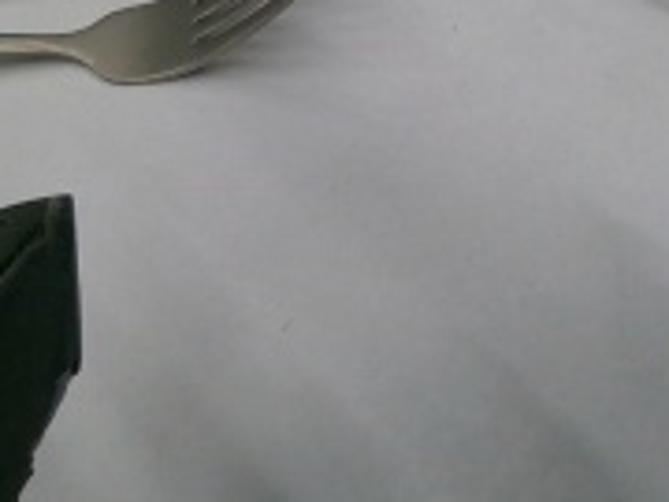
Question: Depth of the point at <570, 336> from the viewer, in centimetres?
Answer: 13.1

Question: Estimate the distance between the camera and the point at <157, 314>. (Unit: centimetres)
Answer: 13.5

Question: Camera-to-point at <622, 392> range, in centimetres?
Answer: 12.6

Question: How far off is the point at <436, 470> from whoever took this picture, in centimetres?
Answer: 12.1

Question: Estimate depth: the point at <213, 392>. (Unit: centimetres)
Answer: 12.8

Question: what is distance of the point at <117, 347> to the camera
(Unit: centimetres)
Answer: 13.2

